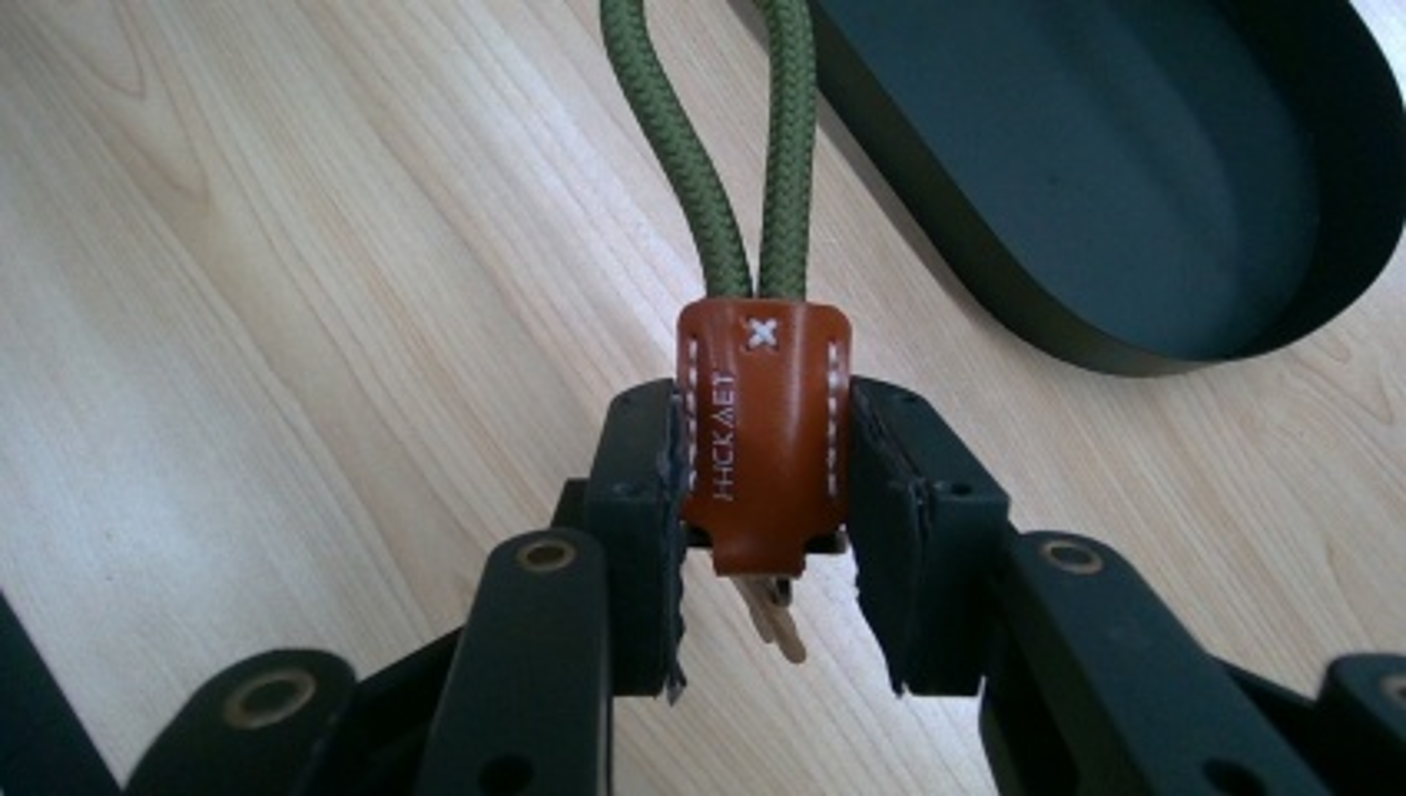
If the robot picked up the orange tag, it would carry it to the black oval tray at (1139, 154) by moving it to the right in the frame.
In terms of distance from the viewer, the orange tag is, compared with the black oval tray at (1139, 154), closer.
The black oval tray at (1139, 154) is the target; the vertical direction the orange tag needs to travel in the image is up.
